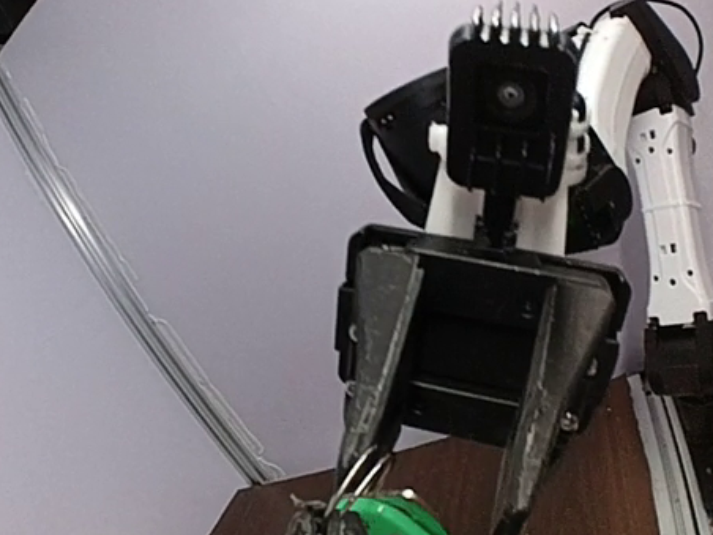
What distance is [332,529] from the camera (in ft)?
0.275

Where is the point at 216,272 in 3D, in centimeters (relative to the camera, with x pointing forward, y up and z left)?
(81.4, -0.8, 21.9)

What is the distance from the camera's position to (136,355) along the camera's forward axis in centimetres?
87.0

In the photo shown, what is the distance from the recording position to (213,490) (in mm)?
875

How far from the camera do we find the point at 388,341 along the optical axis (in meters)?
0.138

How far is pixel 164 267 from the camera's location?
843 millimetres

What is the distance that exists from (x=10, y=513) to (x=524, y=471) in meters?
0.730

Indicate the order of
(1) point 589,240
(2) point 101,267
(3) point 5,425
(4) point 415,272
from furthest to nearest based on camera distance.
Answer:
1. (2) point 101,267
2. (3) point 5,425
3. (1) point 589,240
4. (4) point 415,272

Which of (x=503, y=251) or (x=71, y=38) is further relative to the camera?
(x=71, y=38)

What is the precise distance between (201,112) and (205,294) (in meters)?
0.294

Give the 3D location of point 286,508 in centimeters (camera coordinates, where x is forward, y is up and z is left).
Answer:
(78.0, -38.4, 10.8)

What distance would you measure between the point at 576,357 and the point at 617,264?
540 millimetres

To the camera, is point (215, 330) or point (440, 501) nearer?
point (440, 501)

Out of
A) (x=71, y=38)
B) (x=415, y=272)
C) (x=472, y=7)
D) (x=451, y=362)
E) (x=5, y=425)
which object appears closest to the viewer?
(x=415, y=272)

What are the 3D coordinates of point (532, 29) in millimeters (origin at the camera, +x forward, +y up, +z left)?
(120, 60, -45)

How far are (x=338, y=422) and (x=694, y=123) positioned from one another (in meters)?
0.695

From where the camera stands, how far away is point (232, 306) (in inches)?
32.81

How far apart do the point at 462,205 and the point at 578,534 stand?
0.438 metres

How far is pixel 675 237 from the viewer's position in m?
0.404

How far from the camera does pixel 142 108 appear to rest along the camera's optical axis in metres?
0.736

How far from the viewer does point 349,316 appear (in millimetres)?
189

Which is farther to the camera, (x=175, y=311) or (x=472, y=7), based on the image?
(x=175, y=311)

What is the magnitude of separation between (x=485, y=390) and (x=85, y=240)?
2.793 feet
